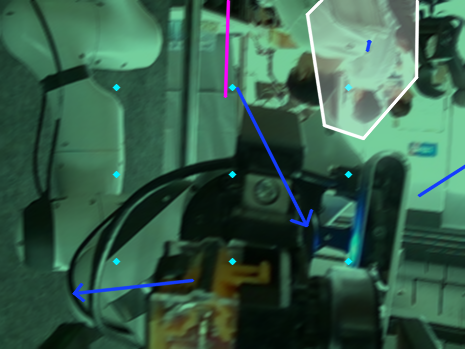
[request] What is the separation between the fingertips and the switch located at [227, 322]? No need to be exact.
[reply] About 0.01 metres.
